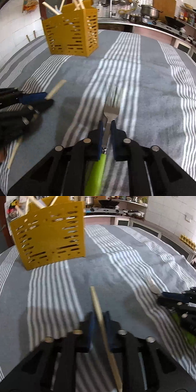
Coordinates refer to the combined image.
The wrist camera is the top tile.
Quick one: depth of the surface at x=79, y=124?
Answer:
12.4cm.
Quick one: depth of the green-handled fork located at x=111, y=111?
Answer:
13.2cm.
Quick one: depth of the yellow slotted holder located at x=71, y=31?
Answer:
18.3cm.
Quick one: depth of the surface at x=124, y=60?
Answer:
20.4cm.
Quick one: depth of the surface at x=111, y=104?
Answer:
13.8cm.
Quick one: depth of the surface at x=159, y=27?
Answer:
65.3cm.
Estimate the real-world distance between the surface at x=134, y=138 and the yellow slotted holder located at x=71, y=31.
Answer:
25.8cm.
